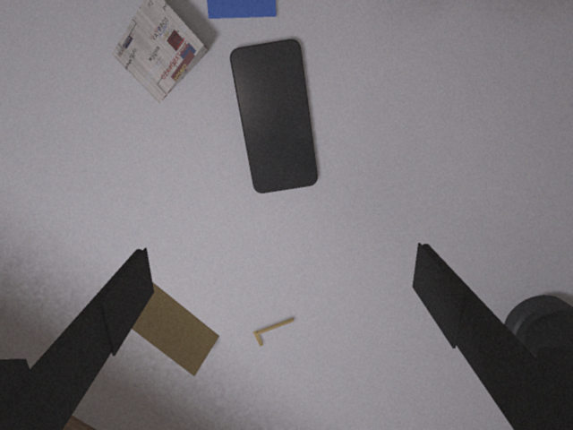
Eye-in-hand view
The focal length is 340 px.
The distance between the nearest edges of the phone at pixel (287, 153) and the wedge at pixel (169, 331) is 17.5 cm.
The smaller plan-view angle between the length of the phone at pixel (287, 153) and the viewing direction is 7°.
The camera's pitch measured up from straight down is 16°.
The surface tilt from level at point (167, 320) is 55°.
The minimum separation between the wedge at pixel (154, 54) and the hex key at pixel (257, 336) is 29.7 cm.
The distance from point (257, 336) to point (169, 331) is 10.9 cm.
